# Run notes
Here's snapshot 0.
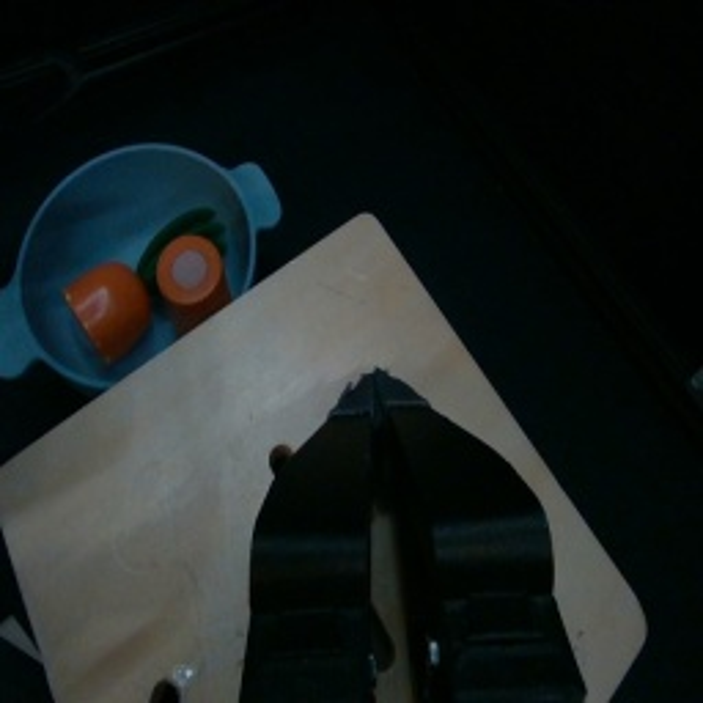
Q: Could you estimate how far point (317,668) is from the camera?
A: 6.6 cm
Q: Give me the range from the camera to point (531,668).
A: 6.5 cm
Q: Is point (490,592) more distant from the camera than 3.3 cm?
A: yes
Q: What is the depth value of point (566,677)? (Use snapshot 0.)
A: 6.4 cm
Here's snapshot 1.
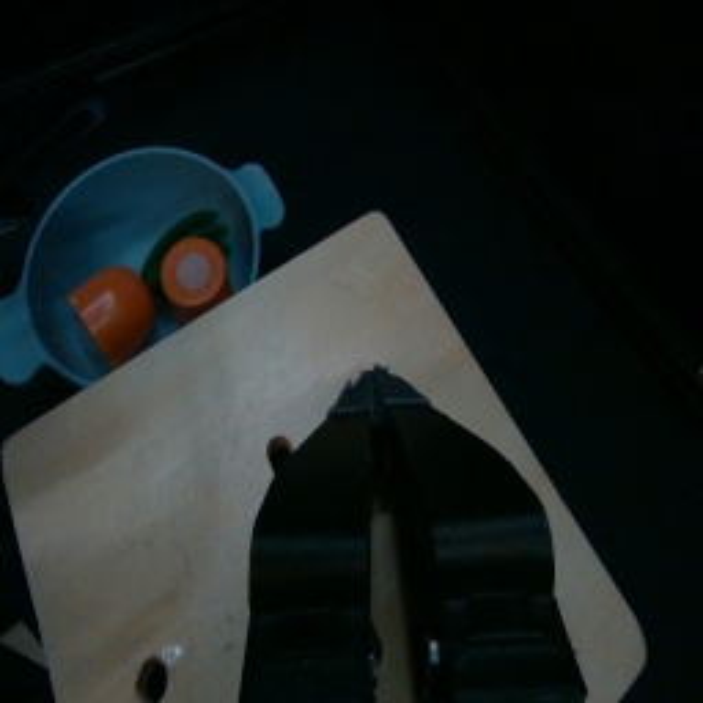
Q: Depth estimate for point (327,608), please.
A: 7.2 cm
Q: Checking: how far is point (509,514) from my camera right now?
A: 7.4 cm
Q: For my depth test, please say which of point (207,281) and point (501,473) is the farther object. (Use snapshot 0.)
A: point (207,281)
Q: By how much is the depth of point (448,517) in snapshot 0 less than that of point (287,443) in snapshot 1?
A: 5.2 cm
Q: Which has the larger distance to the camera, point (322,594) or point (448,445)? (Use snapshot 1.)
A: point (448,445)
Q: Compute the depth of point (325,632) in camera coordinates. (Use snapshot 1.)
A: 7.0 cm
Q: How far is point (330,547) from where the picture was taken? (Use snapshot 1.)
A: 7.2 cm
